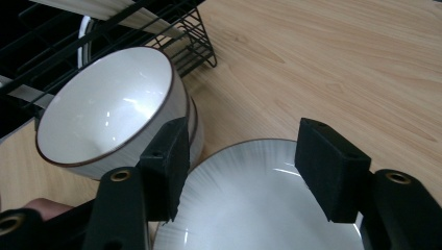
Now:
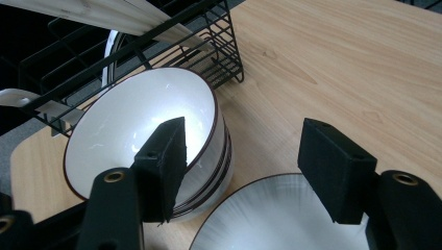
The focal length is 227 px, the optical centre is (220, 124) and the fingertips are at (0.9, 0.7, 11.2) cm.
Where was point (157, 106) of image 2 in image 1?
[128, 87]
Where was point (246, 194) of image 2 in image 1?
[214, 161]
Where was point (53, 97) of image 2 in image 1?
[25, 81]
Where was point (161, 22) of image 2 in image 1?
[125, 6]
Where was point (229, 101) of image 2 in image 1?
[204, 85]
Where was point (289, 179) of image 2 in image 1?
[253, 145]
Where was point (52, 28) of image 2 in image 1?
[23, 19]
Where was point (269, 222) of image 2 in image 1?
[238, 187]
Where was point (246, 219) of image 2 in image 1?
[217, 186]
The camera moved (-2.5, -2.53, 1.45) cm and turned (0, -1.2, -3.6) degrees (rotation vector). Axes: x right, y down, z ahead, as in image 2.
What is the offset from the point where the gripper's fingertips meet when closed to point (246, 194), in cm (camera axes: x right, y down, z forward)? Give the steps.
Match in image 1: (214, 161)
Lens distortion: small
With the camera's turn undone = (214, 161) rotated by (0, 1.2, 3.6) degrees = (216, 161)
Shift in y = 161 - 194 = -33 px
Pixels from centre = 161 - 124 = 37 px
Depth = (focal length × move down - pixels from centre × move ahead) / shift = (227 × (-2.53) - 37 × 1.45) / (-33) = (-574.31 - 53.65) / (-33) = -627.96 / (-33) = 19.0 cm
Right of the camera = (x - centre x) × depth / focal length = (246 - 220) × 19.0 / 227 = 2.2 cm
Down from the camera = (y - centre y) × depth / focal length = (194 - 124) × 19.0 / 227 = 5.9 cm
Offset = (right, down, depth) - fingertips = (2.2, 5.9, 19.0) - (0.9, 0.7, 11.2) = (1.3, 5.2, 7.8) cm
Between the fingers? no
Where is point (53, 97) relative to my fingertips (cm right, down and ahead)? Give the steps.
Match in image 1: (25, 81)
Lens distortion: small
With the camera's turn undone = (25, 81) rotated by (0, 1.2, 3.6) degrees = (36, 70)
Shift in y = 70 - 97 = -27 px
Pixels from centre = 70 - 124 = -54 px
Depth = (focal length × move down - pixels from centre × move ahead) / shift = (227 × (-2.53) - (-54) × 1.45) / (-27) = (-574.31 - (-78.3)) / (-27) = -496.01 / (-27) = 18.4 cm
Right of the camera ≈ -13.7 cm
Down from the camera ≈ -2.2 cm
Offset = (right, down, depth) - fingertips = (-13.7, -2.2, 18.4) - (0.9, 0.7, 11.2) = (-14.6, -2.9, 7.2) cm
Between the fingers? no
